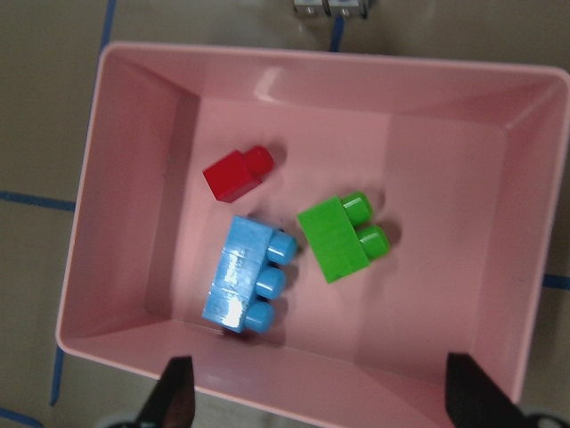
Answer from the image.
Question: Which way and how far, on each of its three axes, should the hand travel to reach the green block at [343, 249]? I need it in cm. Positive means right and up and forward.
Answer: 3.3, 1.0, 17.6

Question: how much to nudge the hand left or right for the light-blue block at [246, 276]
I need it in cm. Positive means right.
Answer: -4.7

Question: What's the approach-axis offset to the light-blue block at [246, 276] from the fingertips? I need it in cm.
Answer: 19.1

